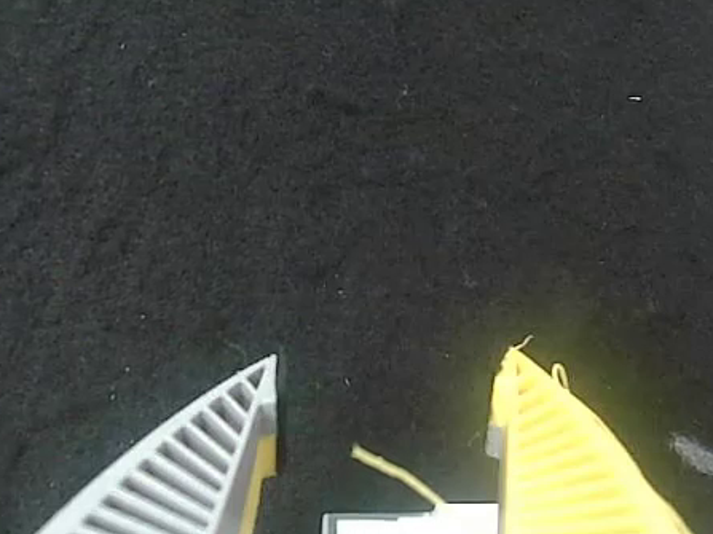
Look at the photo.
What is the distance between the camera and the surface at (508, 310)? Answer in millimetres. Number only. 188
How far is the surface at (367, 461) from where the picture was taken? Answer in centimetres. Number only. 17
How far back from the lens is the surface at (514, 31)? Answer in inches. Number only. 9
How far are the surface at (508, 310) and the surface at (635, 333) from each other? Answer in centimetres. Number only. 3
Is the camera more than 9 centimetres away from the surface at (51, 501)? Yes.
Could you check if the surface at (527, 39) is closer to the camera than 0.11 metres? No.
